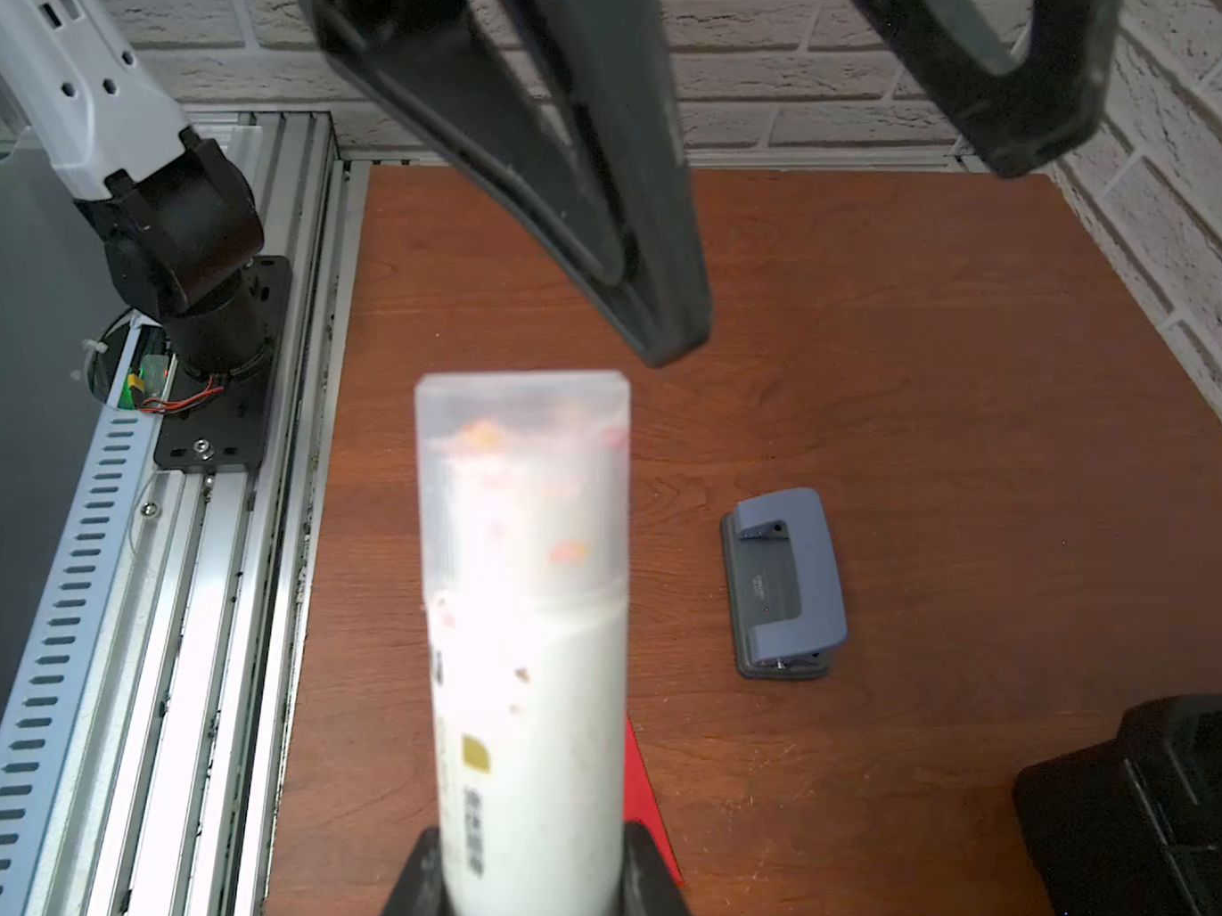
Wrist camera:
[request] In the real world, how wide is the translucent cap?
[A] 11 mm
[B] 22 mm
[reply] [B]
